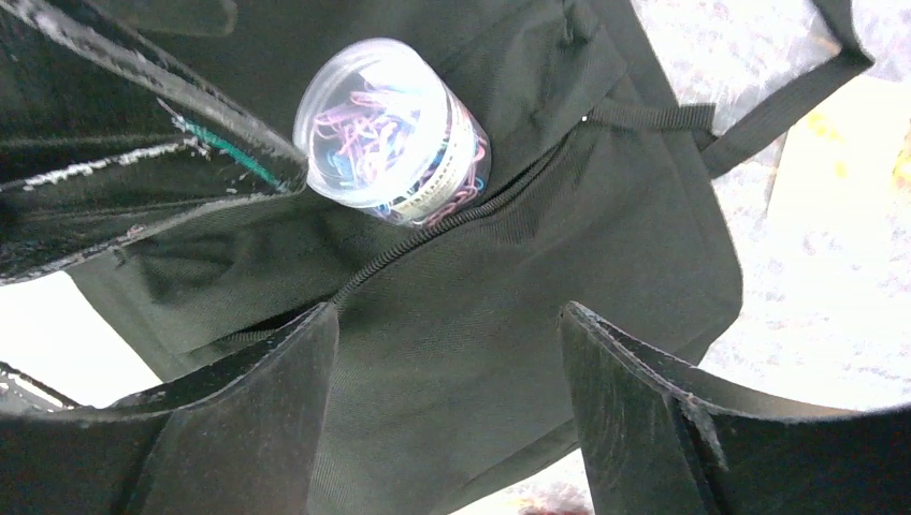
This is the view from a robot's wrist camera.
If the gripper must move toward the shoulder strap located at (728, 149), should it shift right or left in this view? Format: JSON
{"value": "right"}
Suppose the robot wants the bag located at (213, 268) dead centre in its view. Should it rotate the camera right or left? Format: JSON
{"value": "left"}
